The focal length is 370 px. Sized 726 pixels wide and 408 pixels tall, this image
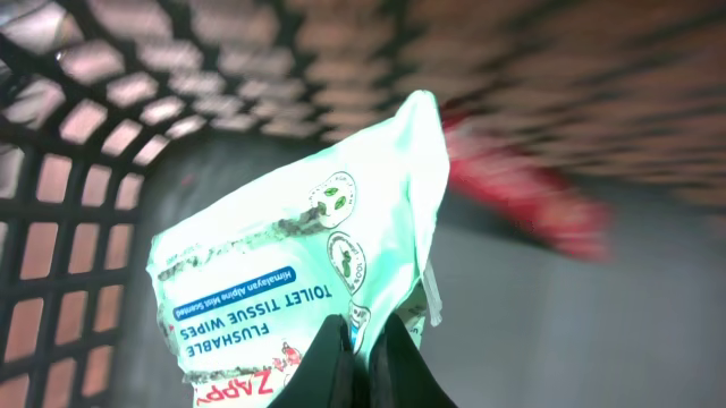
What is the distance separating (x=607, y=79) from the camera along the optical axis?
0.12 metres

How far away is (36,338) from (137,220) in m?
0.07

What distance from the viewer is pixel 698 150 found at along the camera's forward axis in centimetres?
15.3

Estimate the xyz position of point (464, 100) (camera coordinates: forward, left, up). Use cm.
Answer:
(14.4, -3.9, 4.1)

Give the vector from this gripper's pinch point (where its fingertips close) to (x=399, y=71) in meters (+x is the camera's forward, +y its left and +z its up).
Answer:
(0.035, -0.014, 0.081)

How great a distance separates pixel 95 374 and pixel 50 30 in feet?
0.57

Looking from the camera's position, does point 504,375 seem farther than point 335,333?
Yes

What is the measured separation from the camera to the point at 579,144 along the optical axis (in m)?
0.17

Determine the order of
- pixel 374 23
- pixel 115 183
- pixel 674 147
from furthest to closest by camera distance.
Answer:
pixel 115 183 → pixel 674 147 → pixel 374 23

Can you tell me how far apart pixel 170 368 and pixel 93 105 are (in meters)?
0.16

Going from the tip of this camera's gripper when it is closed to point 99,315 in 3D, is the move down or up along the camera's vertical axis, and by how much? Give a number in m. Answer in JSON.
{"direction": "down", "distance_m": 0.026}

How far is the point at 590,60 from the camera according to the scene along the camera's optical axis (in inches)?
4.20

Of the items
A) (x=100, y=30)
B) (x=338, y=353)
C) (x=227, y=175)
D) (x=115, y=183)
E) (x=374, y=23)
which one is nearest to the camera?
(x=338, y=353)

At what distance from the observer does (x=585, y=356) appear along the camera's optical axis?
21.0 cm

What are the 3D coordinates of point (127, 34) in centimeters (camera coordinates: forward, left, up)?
(13.1, 8.5, 6.1)

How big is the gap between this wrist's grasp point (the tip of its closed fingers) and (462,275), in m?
0.14

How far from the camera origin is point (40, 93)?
0.14 m

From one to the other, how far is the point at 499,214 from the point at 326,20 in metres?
0.15

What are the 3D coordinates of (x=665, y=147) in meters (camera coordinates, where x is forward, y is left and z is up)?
(0.156, -0.129, 0.024)

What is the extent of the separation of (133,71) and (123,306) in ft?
0.45

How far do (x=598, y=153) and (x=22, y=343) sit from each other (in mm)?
274

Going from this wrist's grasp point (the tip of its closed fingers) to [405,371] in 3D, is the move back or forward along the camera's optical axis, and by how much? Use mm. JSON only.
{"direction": "back", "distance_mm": 31}

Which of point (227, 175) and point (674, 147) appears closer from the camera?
point (674, 147)

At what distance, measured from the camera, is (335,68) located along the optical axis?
13.5cm

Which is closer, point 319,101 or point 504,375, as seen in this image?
point 319,101

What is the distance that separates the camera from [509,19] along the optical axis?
9.6 cm

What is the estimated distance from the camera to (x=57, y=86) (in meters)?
0.14
